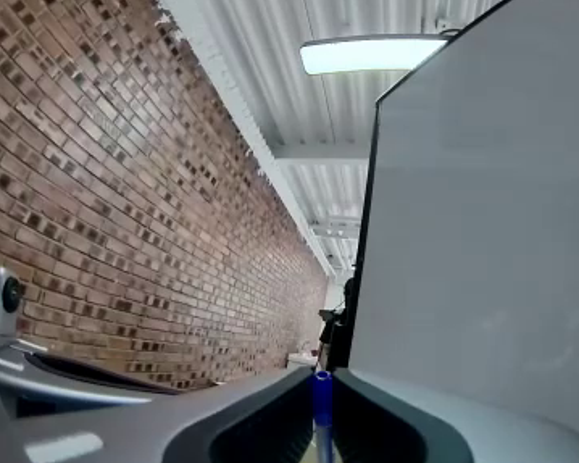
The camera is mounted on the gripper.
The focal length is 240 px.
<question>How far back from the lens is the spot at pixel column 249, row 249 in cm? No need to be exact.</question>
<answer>about 217 cm</answer>
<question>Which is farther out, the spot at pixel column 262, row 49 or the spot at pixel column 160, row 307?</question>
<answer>the spot at pixel column 262, row 49</answer>
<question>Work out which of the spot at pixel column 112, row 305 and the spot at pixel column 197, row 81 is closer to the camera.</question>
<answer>the spot at pixel column 112, row 305</answer>
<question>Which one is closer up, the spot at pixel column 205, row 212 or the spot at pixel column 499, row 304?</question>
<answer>the spot at pixel column 499, row 304</answer>
